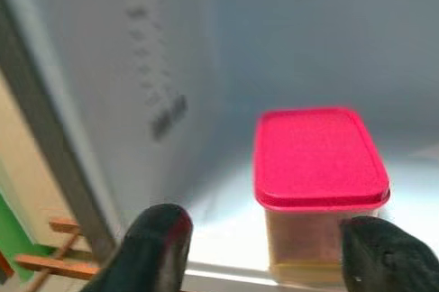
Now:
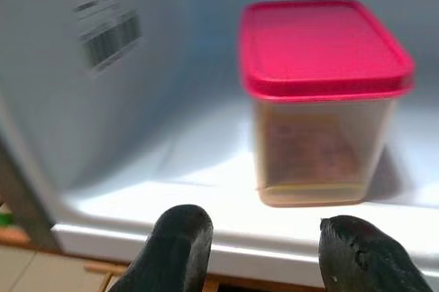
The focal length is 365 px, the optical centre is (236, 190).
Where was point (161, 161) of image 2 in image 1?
[204, 212]
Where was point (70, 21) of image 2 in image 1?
[142, 112]
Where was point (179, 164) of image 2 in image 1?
[218, 214]
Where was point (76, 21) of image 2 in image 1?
[145, 111]
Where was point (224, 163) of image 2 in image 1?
[253, 214]
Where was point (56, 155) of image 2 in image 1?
[129, 209]
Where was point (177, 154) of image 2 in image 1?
[216, 206]
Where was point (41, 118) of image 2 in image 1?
[122, 183]
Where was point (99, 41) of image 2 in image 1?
[159, 122]
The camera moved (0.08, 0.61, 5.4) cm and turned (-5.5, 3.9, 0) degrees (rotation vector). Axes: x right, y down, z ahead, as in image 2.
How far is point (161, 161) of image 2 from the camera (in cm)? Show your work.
Match in image 1: (204, 212)
Lens distortion: small
Without the rotation = (204, 212) rotated by (5.5, -3.9, 0) degrees = (179, 177)
Shift in x = 179 - 161 = 18 px
Pixels from centre = 179 - 236 = -57 px
Depth = (focal length * move right - pixels from centre * move ahead) / shift = (365 * 0.08 - (-57) * 5.4) / 18 = (29.2 - (-307.8)) / 18 = 337 / 18 = 18.7 cm
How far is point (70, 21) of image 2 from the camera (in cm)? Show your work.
Match in image 1: (142, 112)
Lens distortion: small
Without the rotation = (142, 112) rotated by (5.5, -3.9, 0) degrees = (112, 72)
Shift in y = 72 - 21 = 51 px
Pixels from centre = 72 - 190 = -118 px
Depth = (focal length * move down - pixels from centre * move ahead) / shift = (365 * 0.61 - (-118) * 5.4) / 51 = (222.65 - (-637.2)) / 51 = 859.85 / 51 = 16.9 cm
